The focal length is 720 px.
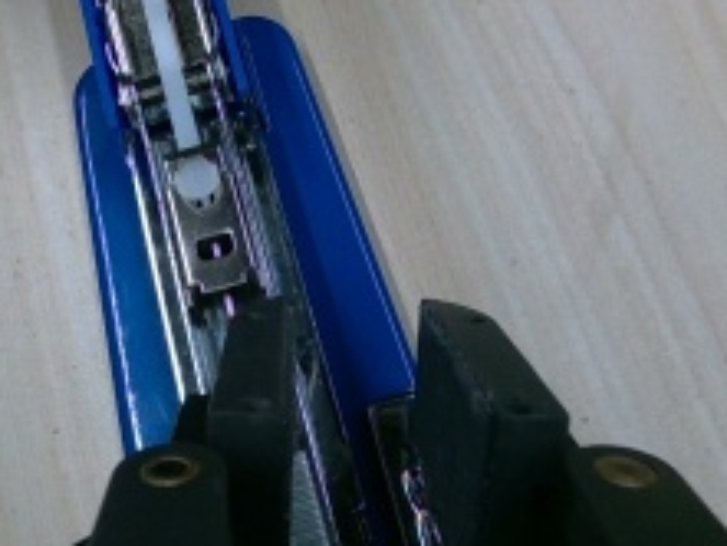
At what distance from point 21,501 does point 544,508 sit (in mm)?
107

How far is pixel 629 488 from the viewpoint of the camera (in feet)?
0.227

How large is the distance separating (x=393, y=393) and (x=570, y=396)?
0.129 ft

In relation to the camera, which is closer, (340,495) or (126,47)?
(340,495)

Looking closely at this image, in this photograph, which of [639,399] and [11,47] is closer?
[639,399]

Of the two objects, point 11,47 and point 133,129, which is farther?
point 11,47

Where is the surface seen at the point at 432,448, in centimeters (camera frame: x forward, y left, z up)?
(8.9, -0.8, -2.2)

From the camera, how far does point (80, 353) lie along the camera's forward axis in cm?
14.2

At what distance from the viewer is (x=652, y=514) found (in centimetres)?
6.5

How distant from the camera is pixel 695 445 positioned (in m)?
0.138

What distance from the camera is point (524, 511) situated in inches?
2.95

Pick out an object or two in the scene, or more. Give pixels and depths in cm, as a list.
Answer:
- stapler (324, 231): 13.8 cm

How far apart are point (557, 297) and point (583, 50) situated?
0.055 m

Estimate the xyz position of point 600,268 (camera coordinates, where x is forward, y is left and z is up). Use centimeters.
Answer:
(14.8, -4.7, 0.1)

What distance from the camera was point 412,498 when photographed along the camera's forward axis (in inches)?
4.01

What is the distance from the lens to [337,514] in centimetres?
9.6

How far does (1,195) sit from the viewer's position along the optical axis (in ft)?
0.498

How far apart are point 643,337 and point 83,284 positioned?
114 mm
